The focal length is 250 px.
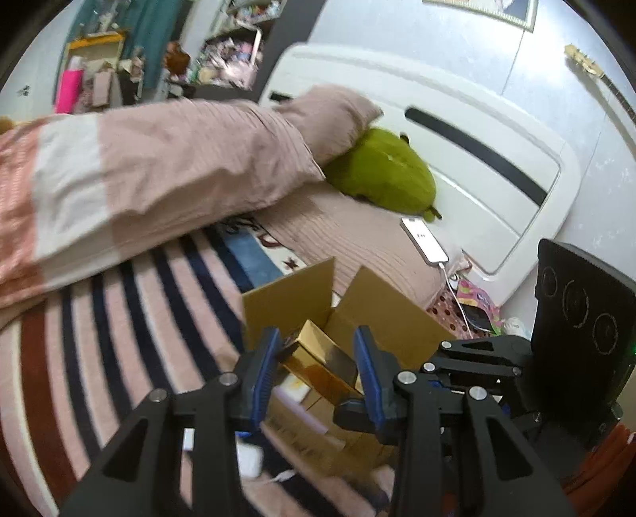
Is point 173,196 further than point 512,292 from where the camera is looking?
No

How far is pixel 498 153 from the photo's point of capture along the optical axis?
0.50 m

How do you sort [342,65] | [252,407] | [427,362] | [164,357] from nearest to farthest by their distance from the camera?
[252,407] → [427,362] → [164,357] → [342,65]

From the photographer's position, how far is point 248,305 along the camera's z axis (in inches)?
7.53

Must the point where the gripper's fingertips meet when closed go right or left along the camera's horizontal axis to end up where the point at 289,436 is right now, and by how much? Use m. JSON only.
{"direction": "left", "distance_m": 0.029}

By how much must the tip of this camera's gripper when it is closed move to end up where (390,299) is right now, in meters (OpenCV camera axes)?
(0.082, -0.001, 0.131)

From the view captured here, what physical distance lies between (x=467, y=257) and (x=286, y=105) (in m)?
0.66

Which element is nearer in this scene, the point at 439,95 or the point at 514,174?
the point at 514,174

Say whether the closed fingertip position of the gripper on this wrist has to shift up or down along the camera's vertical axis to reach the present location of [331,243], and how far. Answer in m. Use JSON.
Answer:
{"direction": "up", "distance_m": 0.087}

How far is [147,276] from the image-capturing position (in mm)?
355

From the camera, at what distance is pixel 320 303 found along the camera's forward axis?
0.918ft

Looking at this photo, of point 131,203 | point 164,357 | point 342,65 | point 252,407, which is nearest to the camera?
point 252,407

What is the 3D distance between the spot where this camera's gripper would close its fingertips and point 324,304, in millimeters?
157

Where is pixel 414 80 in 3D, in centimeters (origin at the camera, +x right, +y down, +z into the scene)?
(33.5, -64.6, 60.1)

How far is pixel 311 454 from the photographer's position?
20.1cm

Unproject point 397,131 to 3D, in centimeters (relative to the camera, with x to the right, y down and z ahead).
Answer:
(27.4, -46.6, 70.1)

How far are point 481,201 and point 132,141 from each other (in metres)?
0.86

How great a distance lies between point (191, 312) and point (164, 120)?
381mm

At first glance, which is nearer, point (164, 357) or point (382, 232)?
point (164, 357)

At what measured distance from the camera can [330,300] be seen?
0.969 ft

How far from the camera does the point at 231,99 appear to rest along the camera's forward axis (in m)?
1.03

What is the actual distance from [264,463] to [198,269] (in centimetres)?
33.9

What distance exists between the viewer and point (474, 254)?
616mm

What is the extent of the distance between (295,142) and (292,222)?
0.18 m

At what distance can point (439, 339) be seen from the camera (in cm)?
23.6

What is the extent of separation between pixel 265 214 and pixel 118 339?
0.41 metres

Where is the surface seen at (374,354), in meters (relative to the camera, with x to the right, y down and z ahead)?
(0.024, 0.035, 0.094)
